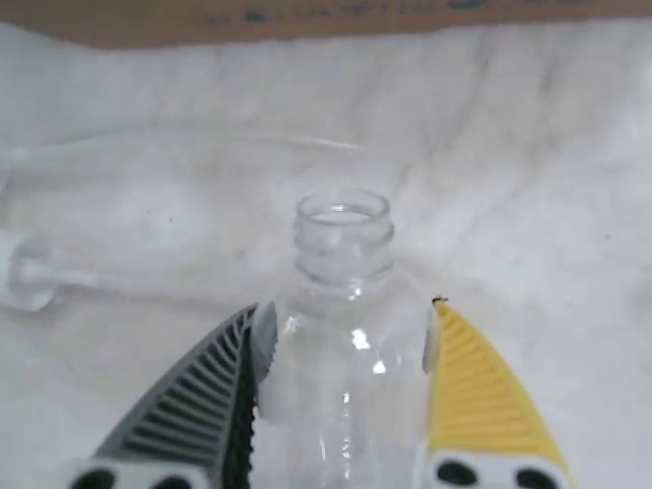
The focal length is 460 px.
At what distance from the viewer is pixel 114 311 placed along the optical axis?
142 mm

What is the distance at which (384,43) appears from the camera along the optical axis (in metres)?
0.117

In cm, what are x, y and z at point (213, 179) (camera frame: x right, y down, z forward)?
(-2.9, -1.7, 12.9)

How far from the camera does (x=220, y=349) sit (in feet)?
0.345

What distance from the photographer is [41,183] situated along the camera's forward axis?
0.436 feet

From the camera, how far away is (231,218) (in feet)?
0.434

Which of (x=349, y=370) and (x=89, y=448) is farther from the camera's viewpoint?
(x=89, y=448)

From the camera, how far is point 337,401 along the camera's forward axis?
4.15 inches

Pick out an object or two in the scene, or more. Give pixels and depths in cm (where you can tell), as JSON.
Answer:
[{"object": "clear bottle", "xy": [345, 337]}, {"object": "box wall", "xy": [306, 16], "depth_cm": 10.4}, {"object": "thin tube", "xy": [29, 280], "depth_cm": 13.8}]

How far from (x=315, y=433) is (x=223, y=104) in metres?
0.086

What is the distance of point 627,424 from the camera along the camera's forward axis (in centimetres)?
14.7

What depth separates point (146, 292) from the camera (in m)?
0.140

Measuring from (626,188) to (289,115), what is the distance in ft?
0.301

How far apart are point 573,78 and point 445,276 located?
0.197ft

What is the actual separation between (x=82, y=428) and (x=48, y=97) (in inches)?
4.20

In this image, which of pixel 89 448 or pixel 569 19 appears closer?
pixel 569 19

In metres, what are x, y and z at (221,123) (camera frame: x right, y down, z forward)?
(-0.026, -0.032, 0.125)
